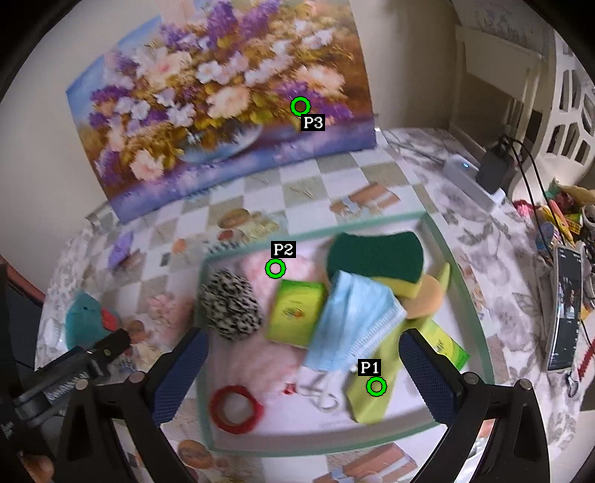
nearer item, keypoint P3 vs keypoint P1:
Keypoint P1.
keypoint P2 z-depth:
9.9 in.
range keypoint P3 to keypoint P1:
15.9 in.
